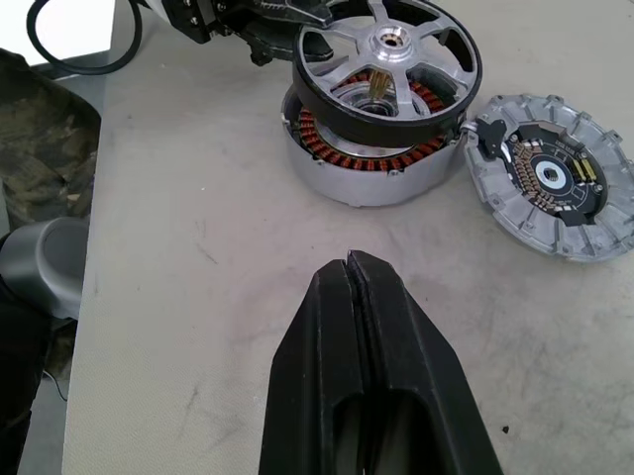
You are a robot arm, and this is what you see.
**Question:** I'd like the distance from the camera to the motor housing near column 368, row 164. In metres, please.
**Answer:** 0.190 m

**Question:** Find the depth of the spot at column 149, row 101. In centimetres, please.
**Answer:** 25.7 cm

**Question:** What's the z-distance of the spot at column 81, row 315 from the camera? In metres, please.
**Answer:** 0.186 m

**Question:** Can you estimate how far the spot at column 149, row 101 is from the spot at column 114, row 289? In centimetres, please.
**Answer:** 13.4 cm

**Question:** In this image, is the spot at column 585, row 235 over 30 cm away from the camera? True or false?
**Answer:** false

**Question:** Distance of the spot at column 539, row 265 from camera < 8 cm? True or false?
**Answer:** false

